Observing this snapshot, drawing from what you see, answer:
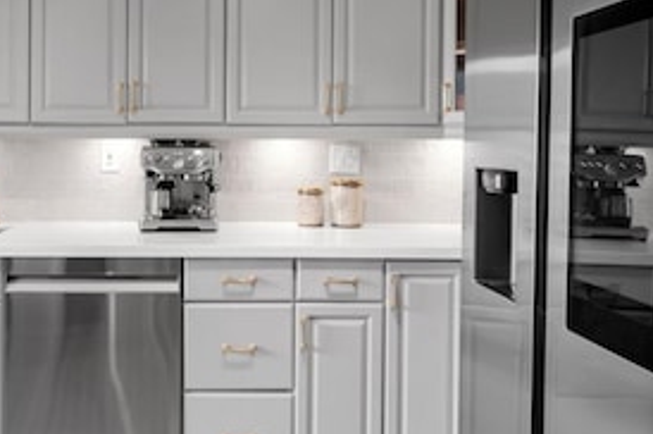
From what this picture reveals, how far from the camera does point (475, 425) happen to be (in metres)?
2.19

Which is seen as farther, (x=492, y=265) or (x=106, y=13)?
(x=106, y=13)

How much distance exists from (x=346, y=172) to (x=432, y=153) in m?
0.37

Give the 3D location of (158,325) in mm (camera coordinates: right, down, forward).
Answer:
(-583, 372, 2647)

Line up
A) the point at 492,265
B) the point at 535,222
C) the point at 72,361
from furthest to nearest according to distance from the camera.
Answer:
1. the point at 72,361
2. the point at 492,265
3. the point at 535,222

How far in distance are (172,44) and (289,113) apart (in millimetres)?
527

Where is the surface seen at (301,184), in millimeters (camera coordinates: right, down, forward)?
(-118, -140, 3340)

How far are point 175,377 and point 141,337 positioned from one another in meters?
0.18

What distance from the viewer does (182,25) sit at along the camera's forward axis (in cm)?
292

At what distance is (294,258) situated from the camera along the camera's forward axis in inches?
107

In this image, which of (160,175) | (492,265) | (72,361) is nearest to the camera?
(492,265)

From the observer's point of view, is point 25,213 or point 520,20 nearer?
point 520,20

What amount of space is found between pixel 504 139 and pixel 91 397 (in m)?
1.63

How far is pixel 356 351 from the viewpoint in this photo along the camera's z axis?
278 cm

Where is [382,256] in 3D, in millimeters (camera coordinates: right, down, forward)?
(178, 131, 2756)

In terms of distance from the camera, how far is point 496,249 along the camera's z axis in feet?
7.05

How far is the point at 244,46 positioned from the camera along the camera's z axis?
9.73 feet

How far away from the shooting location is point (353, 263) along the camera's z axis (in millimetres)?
2765

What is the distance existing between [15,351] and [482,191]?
1.62 metres

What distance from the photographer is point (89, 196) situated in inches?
127

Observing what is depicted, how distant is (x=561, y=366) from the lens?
65.9 inches

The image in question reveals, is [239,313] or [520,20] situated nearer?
[520,20]

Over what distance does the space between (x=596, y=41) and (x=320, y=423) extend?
171 cm
